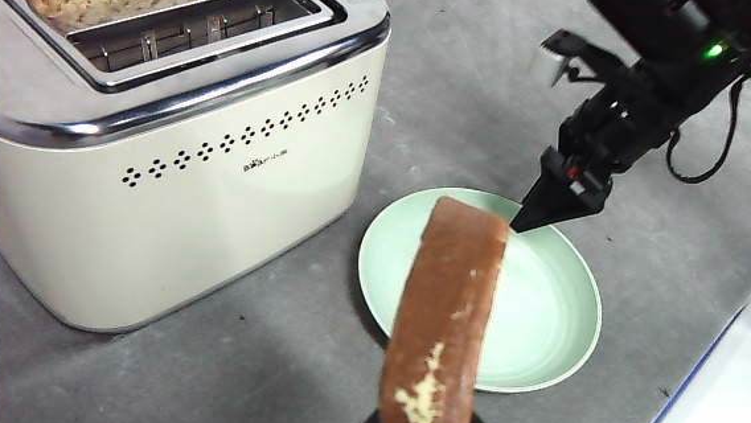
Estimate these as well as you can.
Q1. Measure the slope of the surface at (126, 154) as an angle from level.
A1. 89 degrees

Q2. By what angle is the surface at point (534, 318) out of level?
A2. 1 degree

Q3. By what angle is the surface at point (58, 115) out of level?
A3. 9 degrees

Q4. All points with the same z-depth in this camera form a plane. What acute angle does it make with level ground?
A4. 45 degrees

